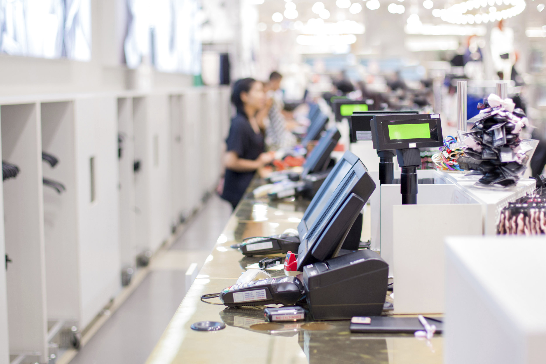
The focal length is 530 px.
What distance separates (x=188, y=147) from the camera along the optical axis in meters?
6.38

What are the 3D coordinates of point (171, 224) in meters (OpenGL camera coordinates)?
(-1.05, -0.45, -5.56)

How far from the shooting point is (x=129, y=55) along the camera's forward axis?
473cm

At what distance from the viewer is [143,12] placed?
16.8 feet

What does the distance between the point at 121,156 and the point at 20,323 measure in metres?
1.78

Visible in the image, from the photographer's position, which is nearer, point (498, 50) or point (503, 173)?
point (503, 173)

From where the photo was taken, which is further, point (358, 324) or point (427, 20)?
point (427, 20)

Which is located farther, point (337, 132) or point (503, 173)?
point (337, 132)

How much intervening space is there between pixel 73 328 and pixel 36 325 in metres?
0.40

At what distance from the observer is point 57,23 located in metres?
3.24

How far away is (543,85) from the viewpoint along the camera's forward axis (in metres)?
5.77

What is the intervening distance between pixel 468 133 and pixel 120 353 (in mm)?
2306

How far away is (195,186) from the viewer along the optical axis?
6824 millimetres

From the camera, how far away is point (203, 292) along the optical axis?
1647mm

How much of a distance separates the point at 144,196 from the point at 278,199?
1.89 meters

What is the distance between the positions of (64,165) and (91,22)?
165 centimetres

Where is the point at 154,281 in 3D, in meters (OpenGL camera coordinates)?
(-0.94, -0.78, -4.23)

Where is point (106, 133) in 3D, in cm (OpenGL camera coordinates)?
(-110, 32, -352)

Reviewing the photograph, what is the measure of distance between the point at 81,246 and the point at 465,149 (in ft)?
7.68

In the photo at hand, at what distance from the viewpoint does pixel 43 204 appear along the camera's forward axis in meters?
2.94

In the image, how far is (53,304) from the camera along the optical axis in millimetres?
3076

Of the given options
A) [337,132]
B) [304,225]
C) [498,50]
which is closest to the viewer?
[304,225]

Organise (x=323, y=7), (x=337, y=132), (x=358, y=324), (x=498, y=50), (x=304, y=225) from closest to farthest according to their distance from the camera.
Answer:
(x=358, y=324)
(x=304, y=225)
(x=337, y=132)
(x=498, y=50)
(x=323, y=7)
